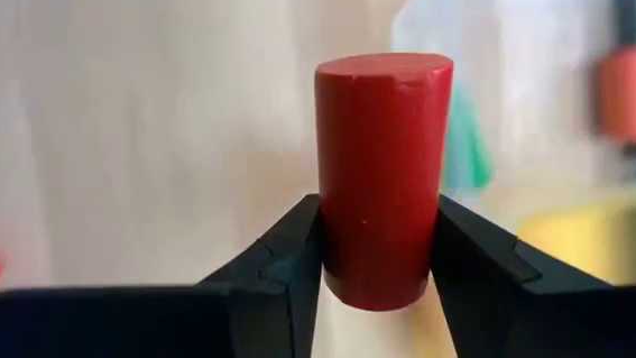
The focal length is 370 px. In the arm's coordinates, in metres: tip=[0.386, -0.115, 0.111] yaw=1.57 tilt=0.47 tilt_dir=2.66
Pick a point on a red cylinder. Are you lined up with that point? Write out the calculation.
Red cylinder: at (383, 179)
Going straight down, the gripper lands at: (372, 217)
Offset right in the image ~ -0.007 m (measured parallel to the ground, though from here the point appears right of the landing spot)
Offset up in the image ~ 0.012 m
Image right, in the arm's axes = (cos(yaw), sin(yaw)) = (cos(1.57), sin(1.57)) = (0.001, 1.000)
Image up, in the arm's axes = (-sin(yaw), cos(yaw)) = (-1.000, 0.001)
Move = offset right * image right + offset up * image up = -0.007 * (0.001, 1.000) + 0.012 * (-1.000, 0.001) = (-0.012, -0.007) m
Target = tip + move = (0.386, -0.115) + (-0.012, -0.007) = (0.374, -0.122) m
Distance to move = sqrt((-0.012)**2 + (-0.007)**2) = 0.014 m
Lined up (within 0.02 m)? 0.014 < 0.02, so yes
